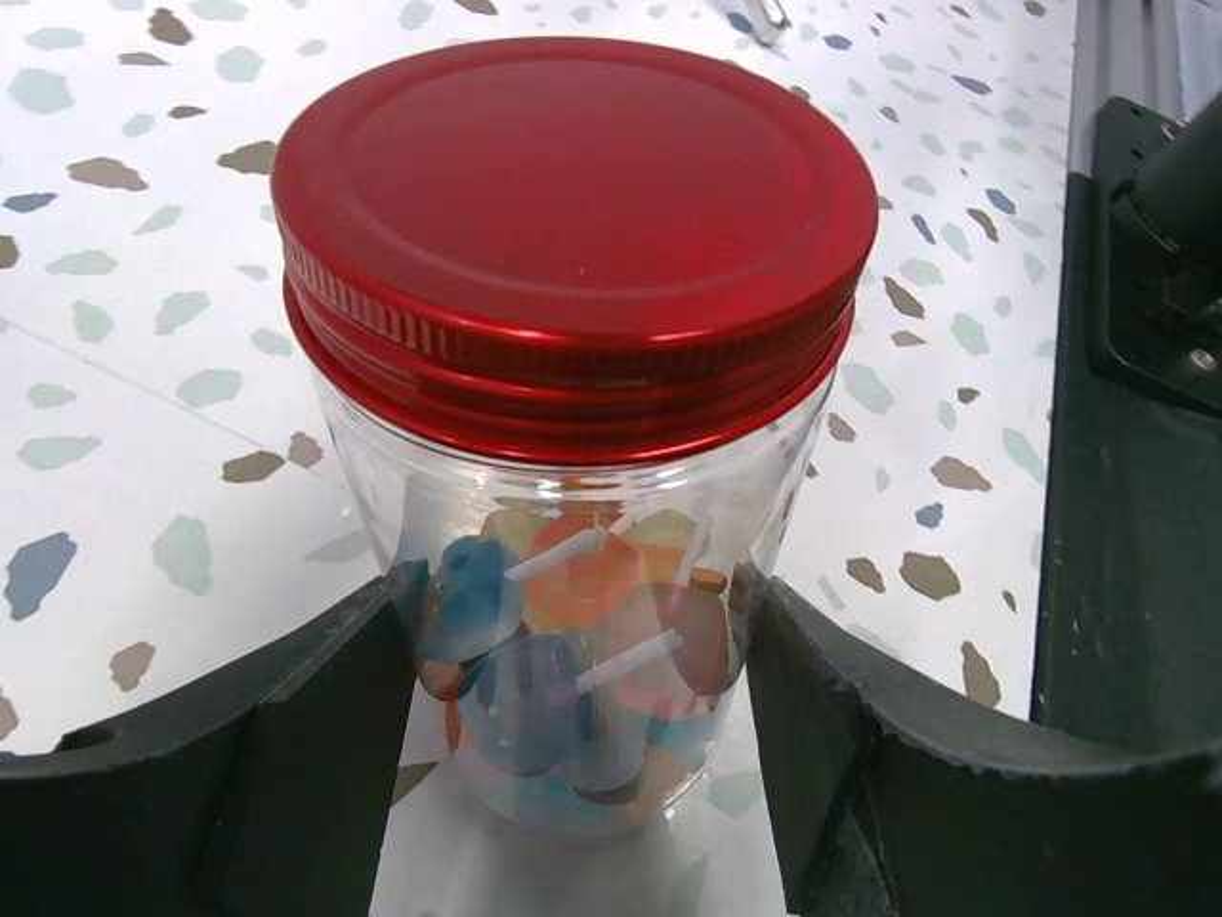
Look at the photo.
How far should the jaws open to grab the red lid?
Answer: Just about 5.3cm.
